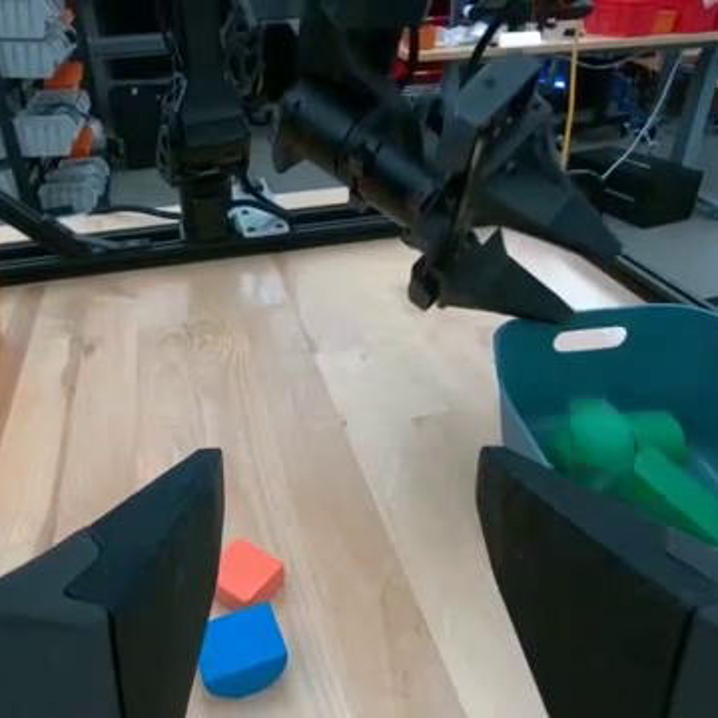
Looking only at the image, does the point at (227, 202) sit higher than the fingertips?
Yes
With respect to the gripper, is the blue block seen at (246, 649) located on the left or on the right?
Left
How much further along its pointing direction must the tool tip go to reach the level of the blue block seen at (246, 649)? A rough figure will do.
125 millimeters
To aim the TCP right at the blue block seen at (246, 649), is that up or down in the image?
Down
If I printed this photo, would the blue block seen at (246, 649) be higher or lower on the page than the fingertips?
Lower
